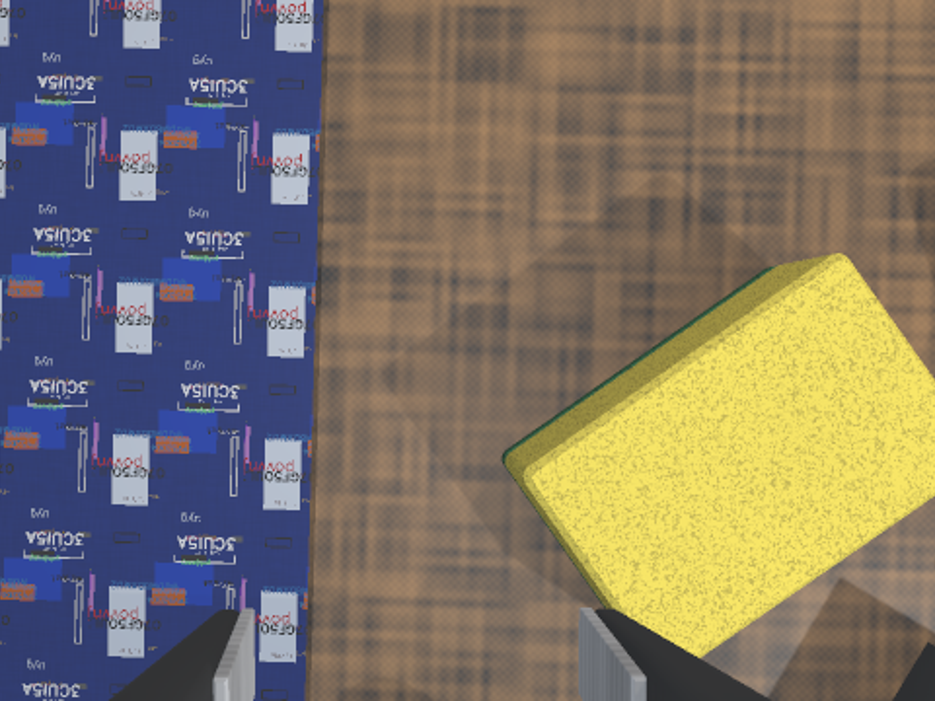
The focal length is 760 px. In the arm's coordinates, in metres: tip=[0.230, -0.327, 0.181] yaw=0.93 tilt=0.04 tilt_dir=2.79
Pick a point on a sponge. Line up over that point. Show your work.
Sponge: pixel (745, 454)
Going straight down, the gripper lands at: (397, 524)
Gap right in the picture ≈ 0.096 m
Gap up in the picture ≈ 0.028 m
Picture right, in the arm's axes = (cos(yaw), sin(yaw)) = (cos(0.93), sin(0.93)) = (0.598, 0.802)
Picture up, in the arm's axes = (-sin(yaw), cos(yaw)) = (-0.802, 0.598)
Move = gap right × picture right + gap up × picture up = 0.096 × (0.598, 0.802) + 0.028 × (-0.802, 0.598) = (0.035, 0.094) m
New position = tip + move = (0.230, -0.327) + (0.035, 0.094) = (0.265, -0.233) m
Distance to move = √(0.035² + 0.094²) = 0.100 m
Lined up before moving (within 0.02 m)? 0.100 ≥ 0.02, so no
